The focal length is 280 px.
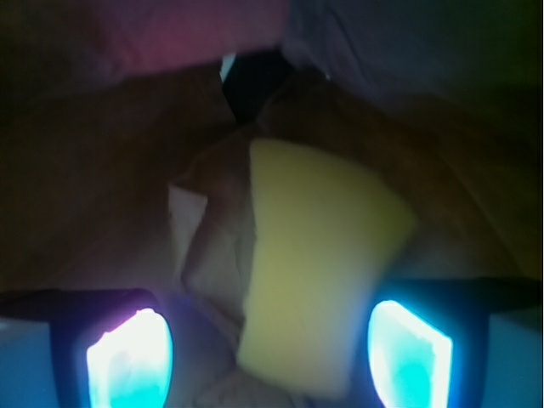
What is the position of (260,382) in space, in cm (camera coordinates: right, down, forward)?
(0.1, 4.9, 7.6)

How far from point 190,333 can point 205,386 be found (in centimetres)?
1.5

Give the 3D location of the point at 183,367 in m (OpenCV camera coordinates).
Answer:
(-0.022, 0.046, 0.079)

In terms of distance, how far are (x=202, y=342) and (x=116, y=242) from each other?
0.138 ft

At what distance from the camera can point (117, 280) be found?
0.088 meters

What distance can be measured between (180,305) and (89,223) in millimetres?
41

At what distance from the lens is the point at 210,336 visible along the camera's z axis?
8.1 centimetres

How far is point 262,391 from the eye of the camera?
7.5 cm

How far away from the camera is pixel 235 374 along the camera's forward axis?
0.253 feet

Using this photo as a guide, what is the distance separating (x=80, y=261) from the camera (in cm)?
8.9

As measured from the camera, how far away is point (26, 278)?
0.290 feet

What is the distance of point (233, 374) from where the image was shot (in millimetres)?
77

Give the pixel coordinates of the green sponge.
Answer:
(315, 271)

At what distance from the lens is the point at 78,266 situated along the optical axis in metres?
0.089
